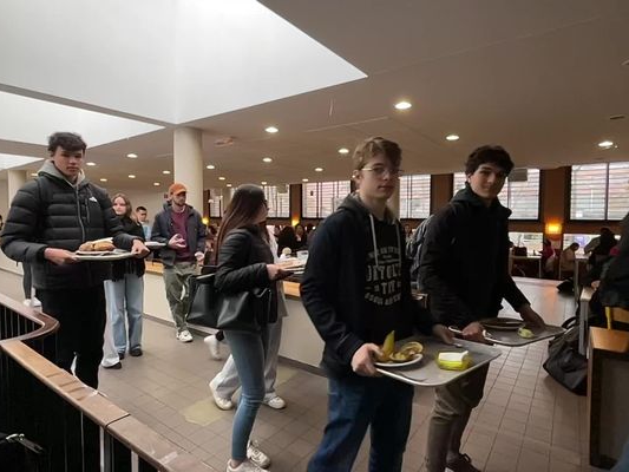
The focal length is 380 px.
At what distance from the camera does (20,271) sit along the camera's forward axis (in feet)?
28.4

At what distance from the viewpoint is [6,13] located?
10.9ft

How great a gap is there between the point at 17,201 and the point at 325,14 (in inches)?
76.6

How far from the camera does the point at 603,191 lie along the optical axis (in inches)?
475

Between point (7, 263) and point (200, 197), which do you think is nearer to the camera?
point (200, 197)

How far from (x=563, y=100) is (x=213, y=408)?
4.12 m

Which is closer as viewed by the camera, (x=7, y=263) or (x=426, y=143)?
(x=426, y=143)

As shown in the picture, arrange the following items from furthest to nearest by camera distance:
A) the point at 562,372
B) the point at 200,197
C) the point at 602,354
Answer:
the point at 200,197, the point at 562,372, the point at 602,354

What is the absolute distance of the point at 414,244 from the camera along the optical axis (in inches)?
120

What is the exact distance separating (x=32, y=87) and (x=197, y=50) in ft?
5.48

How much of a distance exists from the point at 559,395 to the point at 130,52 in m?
5.21

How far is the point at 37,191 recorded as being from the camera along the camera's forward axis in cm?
196

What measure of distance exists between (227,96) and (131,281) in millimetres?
2130

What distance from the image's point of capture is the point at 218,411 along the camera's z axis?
2.62m

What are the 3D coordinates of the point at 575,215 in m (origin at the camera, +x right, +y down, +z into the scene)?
(8.63, -0.68, 12.39)

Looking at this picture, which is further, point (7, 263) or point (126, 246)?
point (7, 263)

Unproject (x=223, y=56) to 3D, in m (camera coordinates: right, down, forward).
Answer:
(-0.97, -1.91, 4.06)

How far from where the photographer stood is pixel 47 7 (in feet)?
11.6

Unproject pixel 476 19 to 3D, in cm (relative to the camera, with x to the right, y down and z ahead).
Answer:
(96, -128, 223)

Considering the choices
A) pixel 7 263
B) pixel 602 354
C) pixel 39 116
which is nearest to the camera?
pixel 602 354

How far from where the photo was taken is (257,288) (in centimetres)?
182

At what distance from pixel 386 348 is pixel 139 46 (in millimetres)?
4482

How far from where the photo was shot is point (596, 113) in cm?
405
